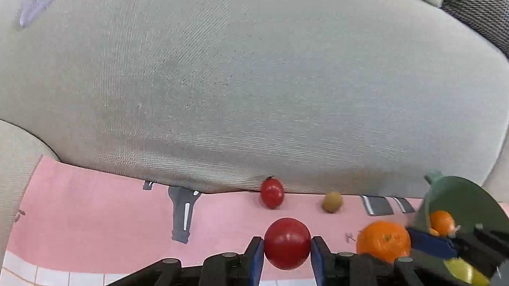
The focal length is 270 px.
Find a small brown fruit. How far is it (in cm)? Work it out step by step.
Position in the image: (331, 202)
Edges: (327, 212), (337, 192)
Size in pixels = √((337 - 327)² + (212 - 192)²) = 22 px
Actual size ≈ 2.8 cm
Distance from the camera = focal length × actual size / size in pixels = 270 × 2.8 / 22 = 34.4 cm
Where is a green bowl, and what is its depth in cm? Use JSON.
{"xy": [471, 198], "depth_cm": 33.3}
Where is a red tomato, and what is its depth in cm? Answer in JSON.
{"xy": [287, 243], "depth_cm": 13.0}
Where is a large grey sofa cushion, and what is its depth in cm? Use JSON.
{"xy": [271, 63], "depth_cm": 25.5}
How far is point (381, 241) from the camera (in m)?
0.177
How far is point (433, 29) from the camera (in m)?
0.274
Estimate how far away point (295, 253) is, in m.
0.131
